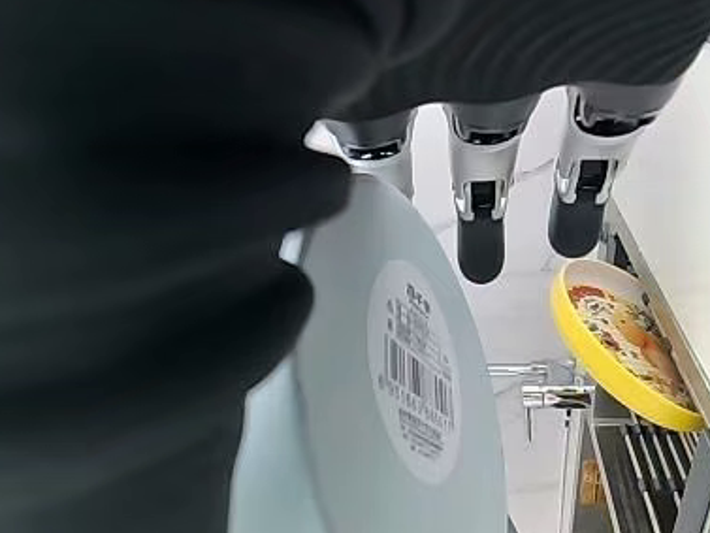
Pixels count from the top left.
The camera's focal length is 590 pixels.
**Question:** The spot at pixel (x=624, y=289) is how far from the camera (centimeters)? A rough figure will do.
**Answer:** ~53 cm.

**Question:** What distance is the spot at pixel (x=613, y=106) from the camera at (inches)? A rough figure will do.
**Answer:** ~4 in.

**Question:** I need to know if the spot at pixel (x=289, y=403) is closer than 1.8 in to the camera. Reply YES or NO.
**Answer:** NO.

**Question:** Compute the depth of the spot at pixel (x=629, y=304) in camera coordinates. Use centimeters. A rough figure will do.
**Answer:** ~52 cm.

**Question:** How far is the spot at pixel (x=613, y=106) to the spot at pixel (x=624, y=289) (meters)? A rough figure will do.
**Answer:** ~0.47 m.

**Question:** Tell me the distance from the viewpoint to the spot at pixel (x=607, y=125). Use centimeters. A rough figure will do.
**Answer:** ~12 cm.

